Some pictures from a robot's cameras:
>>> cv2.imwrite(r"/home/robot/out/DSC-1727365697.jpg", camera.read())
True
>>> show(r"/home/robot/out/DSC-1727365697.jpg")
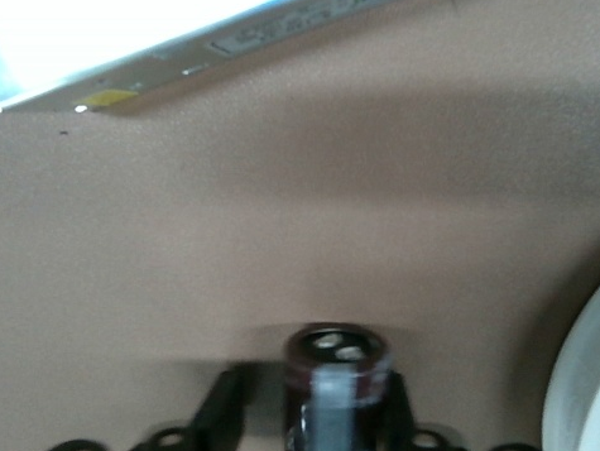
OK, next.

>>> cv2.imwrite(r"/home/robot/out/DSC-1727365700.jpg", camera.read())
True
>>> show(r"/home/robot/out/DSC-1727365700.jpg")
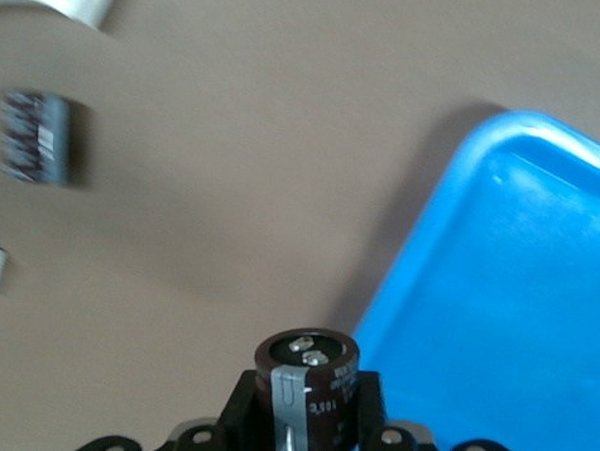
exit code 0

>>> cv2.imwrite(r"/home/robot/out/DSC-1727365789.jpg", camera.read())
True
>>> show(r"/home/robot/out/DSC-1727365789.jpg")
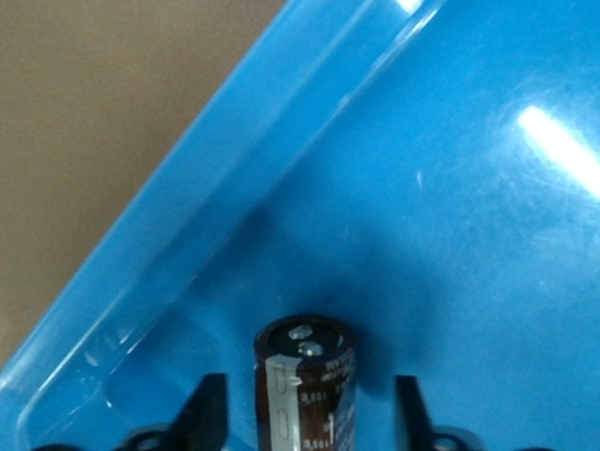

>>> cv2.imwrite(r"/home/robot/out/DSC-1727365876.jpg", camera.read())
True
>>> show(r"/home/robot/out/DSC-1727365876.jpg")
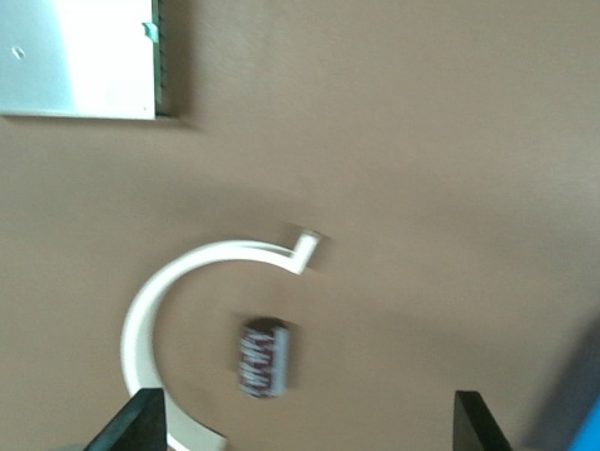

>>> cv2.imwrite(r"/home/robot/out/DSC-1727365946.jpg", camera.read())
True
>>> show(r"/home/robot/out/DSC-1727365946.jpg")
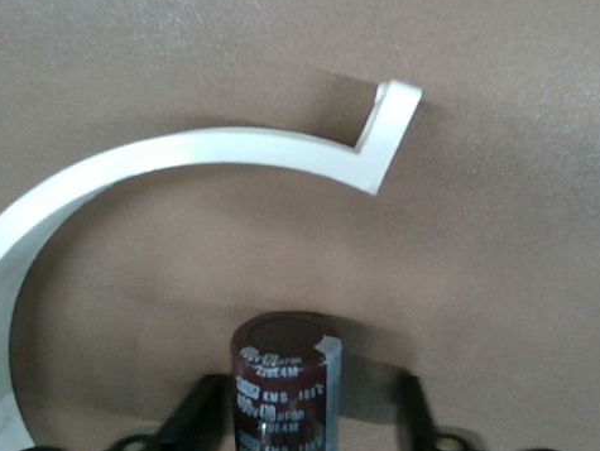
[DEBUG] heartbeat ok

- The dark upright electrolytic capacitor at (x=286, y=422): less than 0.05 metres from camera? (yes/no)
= no
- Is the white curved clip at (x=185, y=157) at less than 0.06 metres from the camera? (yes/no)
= no
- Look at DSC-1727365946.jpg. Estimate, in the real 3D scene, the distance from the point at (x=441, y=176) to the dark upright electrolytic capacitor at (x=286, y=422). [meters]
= 0.077
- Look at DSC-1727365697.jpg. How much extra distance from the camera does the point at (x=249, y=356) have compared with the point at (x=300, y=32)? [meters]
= 0.028
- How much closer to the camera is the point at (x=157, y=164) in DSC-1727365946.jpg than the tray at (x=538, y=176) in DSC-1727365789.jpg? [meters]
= 0.021
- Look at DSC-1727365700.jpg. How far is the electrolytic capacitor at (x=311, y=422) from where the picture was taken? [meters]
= 0.133
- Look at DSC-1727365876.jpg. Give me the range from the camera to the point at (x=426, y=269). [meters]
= 0.320
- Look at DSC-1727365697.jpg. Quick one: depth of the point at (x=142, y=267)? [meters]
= 0.153
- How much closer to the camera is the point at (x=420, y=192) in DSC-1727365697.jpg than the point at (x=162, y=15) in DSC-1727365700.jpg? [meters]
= 0.134
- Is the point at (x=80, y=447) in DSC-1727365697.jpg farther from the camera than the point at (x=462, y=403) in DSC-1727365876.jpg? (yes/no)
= no
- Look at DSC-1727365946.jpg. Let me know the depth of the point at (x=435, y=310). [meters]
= 0.144
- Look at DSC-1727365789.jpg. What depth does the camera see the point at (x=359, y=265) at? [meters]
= 0.148
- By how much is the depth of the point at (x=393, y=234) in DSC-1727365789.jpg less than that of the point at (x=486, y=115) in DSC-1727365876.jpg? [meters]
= 0.152
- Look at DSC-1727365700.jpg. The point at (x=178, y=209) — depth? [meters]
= 0.301
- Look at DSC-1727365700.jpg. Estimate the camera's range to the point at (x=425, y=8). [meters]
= 0.263
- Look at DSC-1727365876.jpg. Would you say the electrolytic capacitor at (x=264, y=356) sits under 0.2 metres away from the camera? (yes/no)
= no
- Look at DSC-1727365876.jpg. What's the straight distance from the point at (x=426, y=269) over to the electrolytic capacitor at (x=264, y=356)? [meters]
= 0.120
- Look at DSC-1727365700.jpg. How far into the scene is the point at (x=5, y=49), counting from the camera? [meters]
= 0.284
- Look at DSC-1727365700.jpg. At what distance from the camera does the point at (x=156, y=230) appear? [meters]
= 0.306
